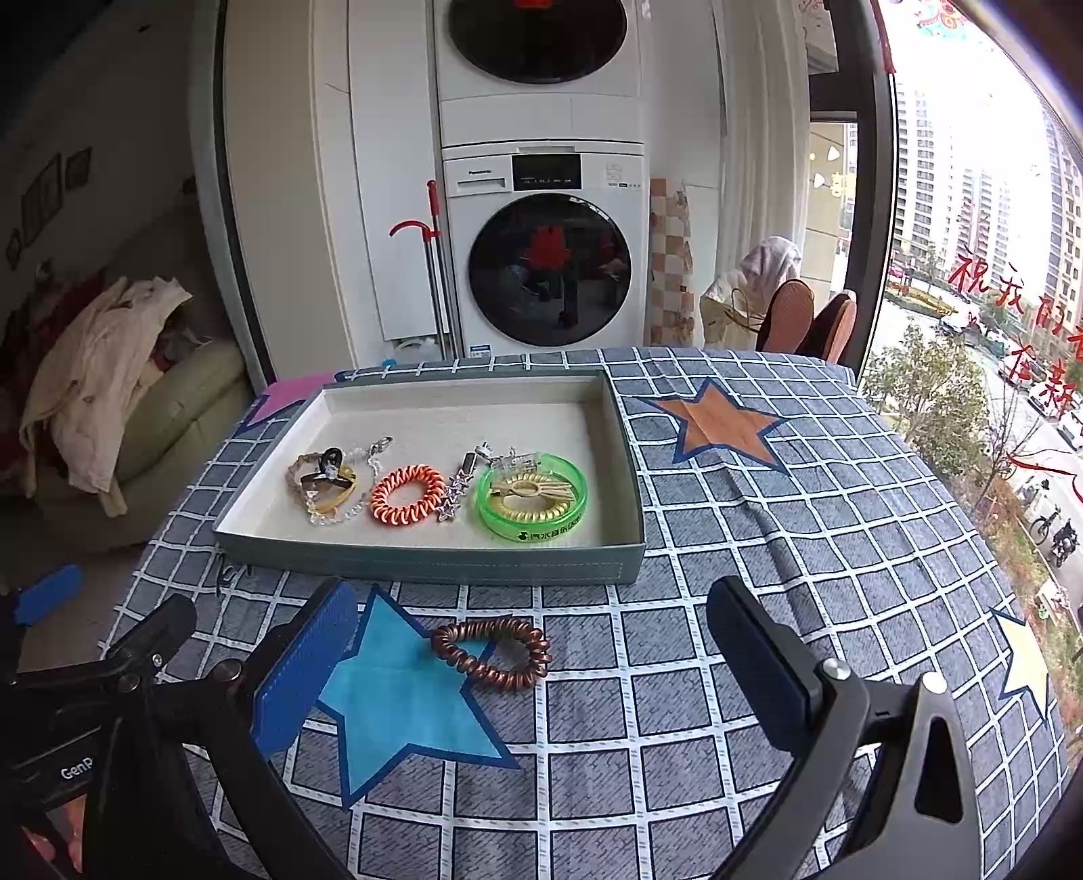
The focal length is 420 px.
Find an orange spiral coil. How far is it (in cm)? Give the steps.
Location: (430, 478)
Endpoints: (372, 513), (443, 477)
Span in the image = sqrt((443 - 372)^2 + (513 - 477)^2) = 80 px
Real span ≈ 5.7 cm
Distance = focal length * real span / span in the image = 420 * 5.7 / 80 = 29.9 cm
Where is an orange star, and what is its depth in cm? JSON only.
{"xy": [712, 420], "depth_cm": 36.4}
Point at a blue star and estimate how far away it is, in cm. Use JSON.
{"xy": [396, 700], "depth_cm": 18.0}
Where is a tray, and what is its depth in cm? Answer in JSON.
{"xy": [566, 413], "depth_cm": 37.8}
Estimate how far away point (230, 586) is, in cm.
23.0
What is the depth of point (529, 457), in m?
0.303
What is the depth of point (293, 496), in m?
0.304
